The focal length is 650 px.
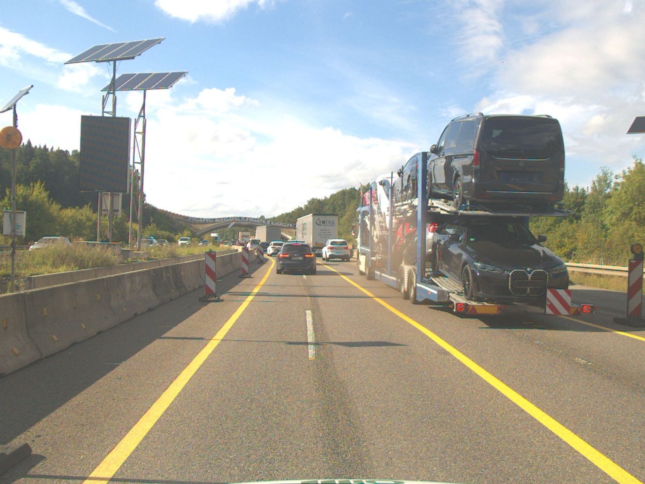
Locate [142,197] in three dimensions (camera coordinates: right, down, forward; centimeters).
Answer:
(-630, -147, 2279)

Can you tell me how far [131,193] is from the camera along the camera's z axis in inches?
742

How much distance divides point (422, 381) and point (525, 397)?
1.18 m

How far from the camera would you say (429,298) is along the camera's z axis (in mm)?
14468

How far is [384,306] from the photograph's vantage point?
50.8 ft

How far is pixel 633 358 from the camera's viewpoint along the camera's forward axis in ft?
28.8

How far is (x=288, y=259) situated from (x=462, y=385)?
22.5 meters

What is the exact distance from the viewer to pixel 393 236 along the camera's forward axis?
1979 centimetres

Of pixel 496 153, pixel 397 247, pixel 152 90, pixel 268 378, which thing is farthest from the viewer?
pixel 152 90

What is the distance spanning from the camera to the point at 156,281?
15184mm

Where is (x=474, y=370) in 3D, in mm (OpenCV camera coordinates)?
(1807, 1460, 7761)

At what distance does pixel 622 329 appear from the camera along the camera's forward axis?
11.7 m

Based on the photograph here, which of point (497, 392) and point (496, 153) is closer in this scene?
point (497, 392)

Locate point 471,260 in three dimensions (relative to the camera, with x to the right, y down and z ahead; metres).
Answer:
(2.81, 0.34, 12.28)

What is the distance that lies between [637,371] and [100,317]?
801 centimetres

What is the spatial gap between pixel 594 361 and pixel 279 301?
30.3 feet

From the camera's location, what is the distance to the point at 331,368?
25.6 ft

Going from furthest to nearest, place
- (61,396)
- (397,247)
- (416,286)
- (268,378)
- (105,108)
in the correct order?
1. (397,247)
2. (105,108)
3. (416,286)
4. (268,378)
5. (61,396)

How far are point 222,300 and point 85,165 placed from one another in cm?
586

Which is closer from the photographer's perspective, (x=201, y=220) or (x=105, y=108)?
(x=201, y=220)

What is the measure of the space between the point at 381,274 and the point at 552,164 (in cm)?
1092

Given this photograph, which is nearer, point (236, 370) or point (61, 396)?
point (61, 396)

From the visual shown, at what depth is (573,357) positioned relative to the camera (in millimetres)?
8741
